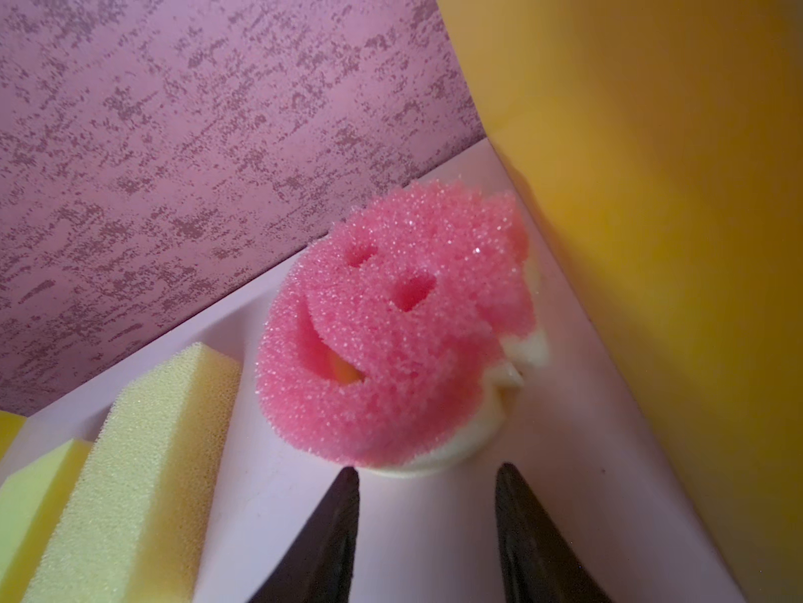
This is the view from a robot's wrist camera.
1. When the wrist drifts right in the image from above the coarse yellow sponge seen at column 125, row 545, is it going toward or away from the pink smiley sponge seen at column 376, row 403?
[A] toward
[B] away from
[A]
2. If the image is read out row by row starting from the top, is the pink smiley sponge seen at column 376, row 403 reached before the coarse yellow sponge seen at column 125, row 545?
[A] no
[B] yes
[B]
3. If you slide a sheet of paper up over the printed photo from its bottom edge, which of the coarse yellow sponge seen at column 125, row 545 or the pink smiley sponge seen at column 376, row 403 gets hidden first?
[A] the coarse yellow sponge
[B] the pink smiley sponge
[A]
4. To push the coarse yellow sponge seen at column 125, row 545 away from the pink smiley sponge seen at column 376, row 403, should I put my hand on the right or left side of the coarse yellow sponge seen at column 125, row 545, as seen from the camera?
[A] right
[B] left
[A]
